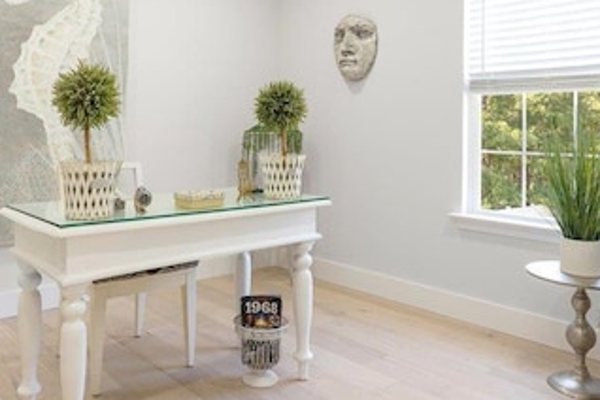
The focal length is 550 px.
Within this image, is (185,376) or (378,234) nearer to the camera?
(185,376)

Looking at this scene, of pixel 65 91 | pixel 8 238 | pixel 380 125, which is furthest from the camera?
pixel 380 125

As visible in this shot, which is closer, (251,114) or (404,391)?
(404,391)

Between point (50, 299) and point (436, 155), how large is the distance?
2.59m

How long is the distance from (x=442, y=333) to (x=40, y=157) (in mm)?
2538

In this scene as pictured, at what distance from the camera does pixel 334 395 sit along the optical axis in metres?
2.39

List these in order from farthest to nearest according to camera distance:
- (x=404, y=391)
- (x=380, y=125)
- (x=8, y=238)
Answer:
(x=380, y=125) → (x=8, y=238) → (x=404, y=391)

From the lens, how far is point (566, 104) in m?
2.95

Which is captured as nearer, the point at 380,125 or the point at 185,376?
the point at 185,376

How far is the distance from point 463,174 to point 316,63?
4.84ft

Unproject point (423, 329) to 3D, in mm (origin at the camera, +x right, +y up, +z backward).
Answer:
(683, -716, -3229)

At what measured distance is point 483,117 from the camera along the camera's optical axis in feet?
10.9

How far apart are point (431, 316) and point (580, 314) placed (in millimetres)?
1019

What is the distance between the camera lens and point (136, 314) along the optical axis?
9.66 feet

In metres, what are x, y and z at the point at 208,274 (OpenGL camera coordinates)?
(-0.71, -0.55, -4.17)

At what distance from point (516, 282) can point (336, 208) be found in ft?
4.54

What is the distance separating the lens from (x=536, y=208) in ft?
10.4

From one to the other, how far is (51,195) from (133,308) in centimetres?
86

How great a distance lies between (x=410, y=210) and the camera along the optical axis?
3643mm

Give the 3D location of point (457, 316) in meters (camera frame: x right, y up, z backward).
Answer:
(0.92, -0.67, -3.40)

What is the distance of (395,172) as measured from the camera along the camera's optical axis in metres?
3.71

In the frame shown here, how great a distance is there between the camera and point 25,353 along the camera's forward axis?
207 cm

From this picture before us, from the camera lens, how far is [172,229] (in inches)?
78.1
